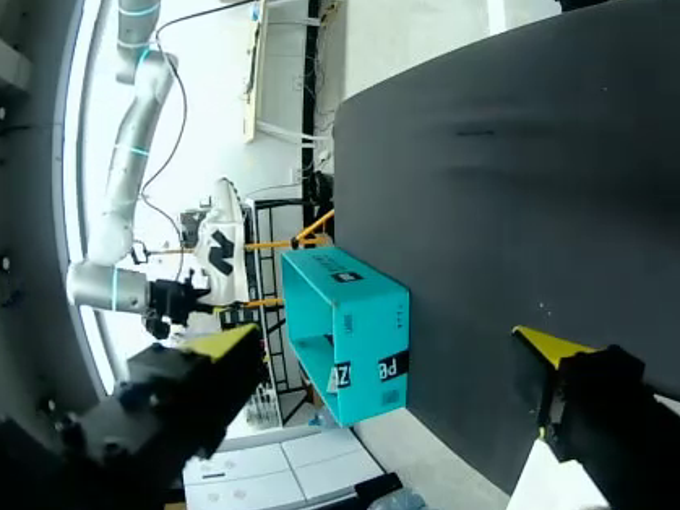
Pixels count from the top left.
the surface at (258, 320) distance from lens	3.11 m.
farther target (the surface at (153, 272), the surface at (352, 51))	The surface at (153, 272).
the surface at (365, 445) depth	3.10 m.
